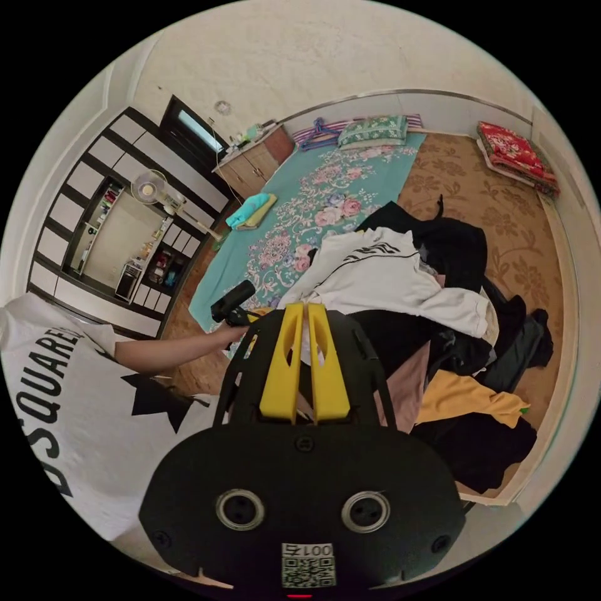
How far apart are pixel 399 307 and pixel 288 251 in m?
0.714

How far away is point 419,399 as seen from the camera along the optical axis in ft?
1.359

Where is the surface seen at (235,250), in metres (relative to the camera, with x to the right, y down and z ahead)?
(-0.541, -0.453, 1.333)

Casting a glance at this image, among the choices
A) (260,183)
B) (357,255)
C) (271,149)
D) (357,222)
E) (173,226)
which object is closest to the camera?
(357,255)

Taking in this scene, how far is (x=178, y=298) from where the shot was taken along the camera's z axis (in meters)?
3.144

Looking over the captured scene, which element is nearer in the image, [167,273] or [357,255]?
[357,255]

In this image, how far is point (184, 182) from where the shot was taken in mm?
2432

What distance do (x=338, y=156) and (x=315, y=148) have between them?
18.24 inches

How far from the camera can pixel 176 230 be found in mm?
2723

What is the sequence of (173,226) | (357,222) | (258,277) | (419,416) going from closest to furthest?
(419,416) → (357,222) → (258,277) → (173,226)

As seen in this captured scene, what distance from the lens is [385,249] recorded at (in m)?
0.631

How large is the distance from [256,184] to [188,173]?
1.827 meters

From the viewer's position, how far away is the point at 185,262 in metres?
3.142

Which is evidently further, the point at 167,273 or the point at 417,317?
the point at 167,273

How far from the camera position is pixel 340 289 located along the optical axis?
2.140ft

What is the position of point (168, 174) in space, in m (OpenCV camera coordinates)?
(-2.490, -2.438, 2.122)

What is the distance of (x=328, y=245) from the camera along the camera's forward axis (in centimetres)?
83.4

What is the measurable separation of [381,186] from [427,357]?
977mm

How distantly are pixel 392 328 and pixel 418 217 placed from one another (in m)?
0.611

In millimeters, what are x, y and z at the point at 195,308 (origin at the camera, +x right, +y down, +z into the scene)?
(-904, 27, 1324)

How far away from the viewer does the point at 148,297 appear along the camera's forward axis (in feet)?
8.956

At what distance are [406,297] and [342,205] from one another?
0.718m

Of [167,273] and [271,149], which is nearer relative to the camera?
[271,149]
